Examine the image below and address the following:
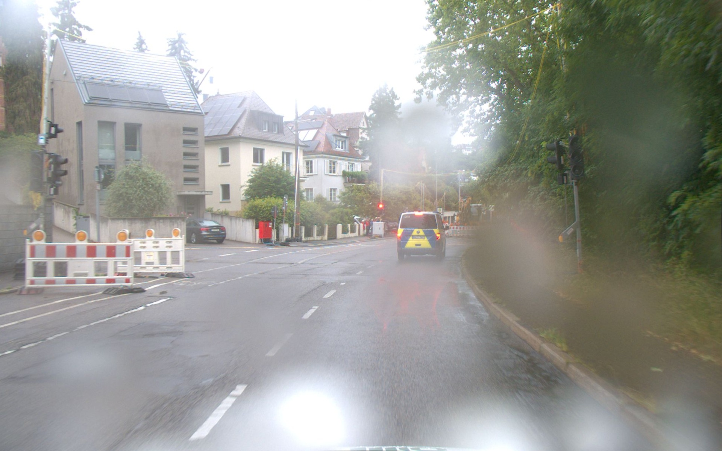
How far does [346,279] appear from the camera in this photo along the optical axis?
53.5 ft

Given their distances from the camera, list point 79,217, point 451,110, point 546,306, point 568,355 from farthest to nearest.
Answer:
point 79,217, point 451,110, point 546,306, point 568,355

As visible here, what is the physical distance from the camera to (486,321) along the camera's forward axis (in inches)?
376

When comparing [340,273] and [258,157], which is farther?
[258,157]

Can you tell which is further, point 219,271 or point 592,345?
point 219,271

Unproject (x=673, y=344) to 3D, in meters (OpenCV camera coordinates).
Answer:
(3.59, 1.37, 7.10)

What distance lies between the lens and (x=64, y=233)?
3483cm

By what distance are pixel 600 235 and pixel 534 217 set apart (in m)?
5.72

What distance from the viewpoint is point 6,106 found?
67.1 metres

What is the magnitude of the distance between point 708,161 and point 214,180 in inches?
1919

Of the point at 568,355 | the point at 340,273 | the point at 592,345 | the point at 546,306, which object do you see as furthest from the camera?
the point at 340,273

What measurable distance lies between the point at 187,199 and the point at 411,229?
22328 mm

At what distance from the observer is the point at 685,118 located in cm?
824

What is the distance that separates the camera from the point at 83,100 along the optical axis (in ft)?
124

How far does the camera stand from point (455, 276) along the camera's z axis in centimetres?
1771

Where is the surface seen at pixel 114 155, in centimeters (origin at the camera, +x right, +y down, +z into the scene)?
(-1617, -402, 3883)

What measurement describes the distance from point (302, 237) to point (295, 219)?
310cm

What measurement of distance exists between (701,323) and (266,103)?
52.4 metres

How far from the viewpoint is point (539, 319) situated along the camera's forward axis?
8875 millimetres

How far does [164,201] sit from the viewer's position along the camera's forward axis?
3621 centimetres

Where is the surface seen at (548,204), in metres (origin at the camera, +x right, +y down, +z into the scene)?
(5.24, -0.47, 17.49)

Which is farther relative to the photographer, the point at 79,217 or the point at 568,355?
the point at 79,217

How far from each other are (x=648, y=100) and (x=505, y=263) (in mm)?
11001
